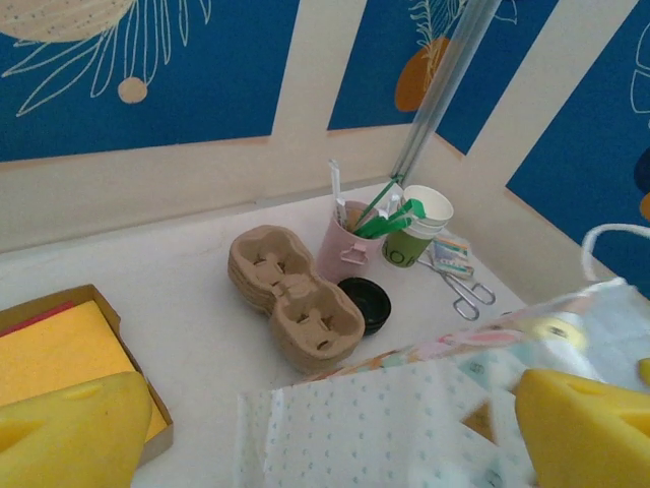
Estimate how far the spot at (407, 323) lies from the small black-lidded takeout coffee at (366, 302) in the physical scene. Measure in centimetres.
8.4 centimetres

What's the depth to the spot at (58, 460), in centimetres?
6.5 centimetres

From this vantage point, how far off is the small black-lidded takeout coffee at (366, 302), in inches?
24.6 inches

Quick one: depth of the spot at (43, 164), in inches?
20.0 inches

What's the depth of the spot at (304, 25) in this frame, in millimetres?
591 millimetres

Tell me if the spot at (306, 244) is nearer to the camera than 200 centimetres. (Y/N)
Y

